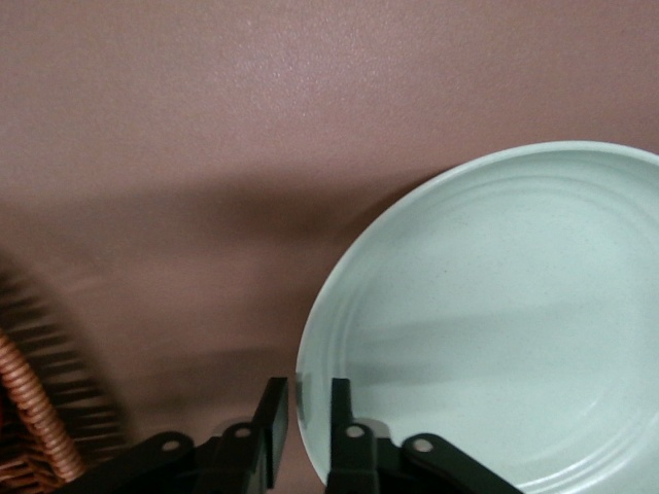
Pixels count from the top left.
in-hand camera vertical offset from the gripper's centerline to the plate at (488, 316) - 31 millimetres up
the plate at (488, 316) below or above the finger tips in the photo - above
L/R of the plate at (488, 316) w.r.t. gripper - right
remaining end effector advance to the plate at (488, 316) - 19 millimetres
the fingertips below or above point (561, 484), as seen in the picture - above
